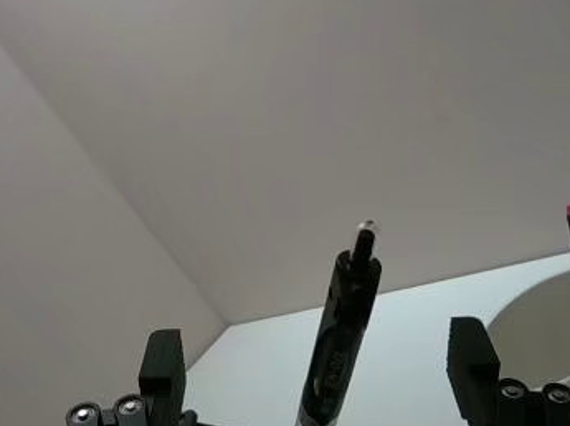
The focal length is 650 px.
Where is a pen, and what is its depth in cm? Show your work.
Position in the image: (336, 326)
Edges: (314, 344), (357, 355)
Size in the image = √((357 − 314)² + (355 − 344)²) = 44 px
Physical size ≈ 1.2 cm
Depth = focal length × physical size ÷ size in the image = 650 × 1.2 ÷ 44 = 17.7 cm
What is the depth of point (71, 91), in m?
0.921
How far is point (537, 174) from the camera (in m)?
0.561
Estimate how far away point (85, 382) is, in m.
0.855
